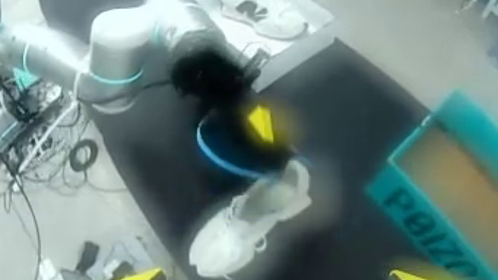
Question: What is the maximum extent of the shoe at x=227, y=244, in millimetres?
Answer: 280 mm

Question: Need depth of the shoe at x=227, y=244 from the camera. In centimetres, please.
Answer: 52.9 cm

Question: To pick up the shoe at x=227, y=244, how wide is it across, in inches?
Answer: 3.4 in

